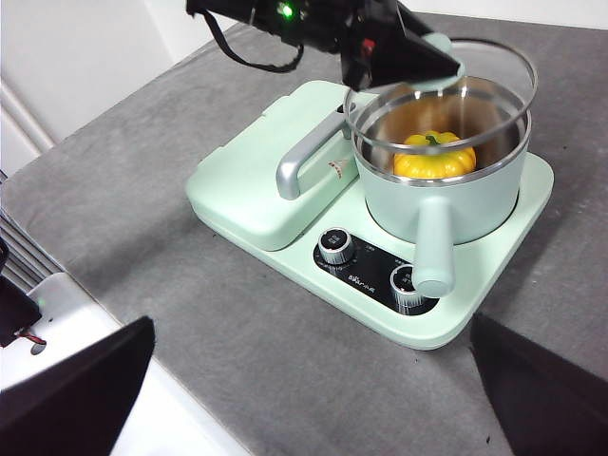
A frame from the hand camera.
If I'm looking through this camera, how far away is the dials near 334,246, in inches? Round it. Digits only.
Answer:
16
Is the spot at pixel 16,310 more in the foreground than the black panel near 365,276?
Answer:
no
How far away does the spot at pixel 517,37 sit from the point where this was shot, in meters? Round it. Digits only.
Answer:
0.71
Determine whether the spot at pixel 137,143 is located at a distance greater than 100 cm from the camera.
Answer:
no
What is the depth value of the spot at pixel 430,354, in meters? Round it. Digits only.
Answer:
0.40
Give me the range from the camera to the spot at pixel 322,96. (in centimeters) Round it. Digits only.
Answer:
57
